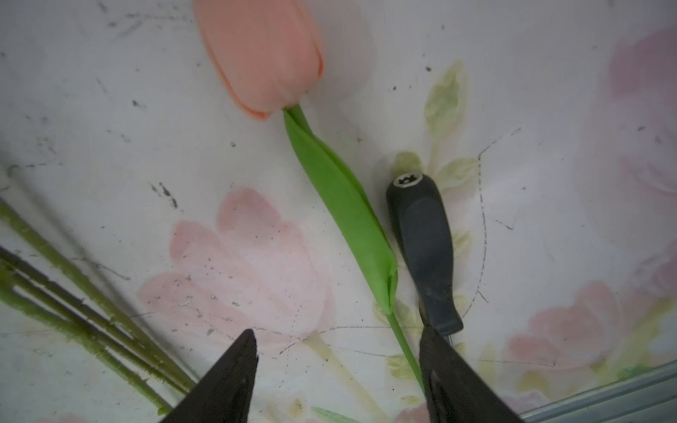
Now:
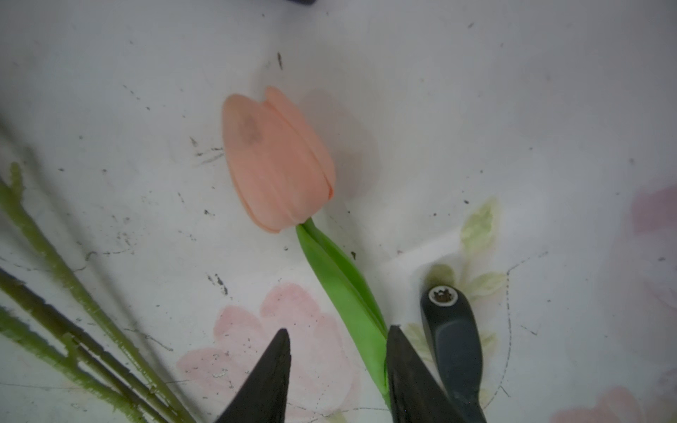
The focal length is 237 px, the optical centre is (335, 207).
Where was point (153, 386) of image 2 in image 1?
[113, 317]
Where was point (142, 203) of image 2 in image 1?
[58, 97]
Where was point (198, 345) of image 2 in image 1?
[156, 271]
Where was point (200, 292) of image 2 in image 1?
[146, 206]
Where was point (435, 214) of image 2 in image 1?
[395, 87]
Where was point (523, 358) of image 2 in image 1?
[499, 257]
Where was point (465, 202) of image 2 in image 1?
[428, 69]
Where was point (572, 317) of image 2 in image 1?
[547, 206]
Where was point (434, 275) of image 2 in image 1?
[400, 166]
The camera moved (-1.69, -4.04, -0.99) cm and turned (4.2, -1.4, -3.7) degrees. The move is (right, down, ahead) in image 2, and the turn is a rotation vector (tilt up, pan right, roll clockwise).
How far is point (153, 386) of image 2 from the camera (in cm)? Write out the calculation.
Match in image 1: (113, 317)
Lens distortion: small, but non-square pixels can throw off triangulation
Estimated depth ≈ 14.2 cm
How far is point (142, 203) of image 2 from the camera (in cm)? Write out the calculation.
Match in image 1: (58, 97)
Lens distortion: small, but non-square pixels can throw off triangulation
Estimated depth ≈ 11.2 cm
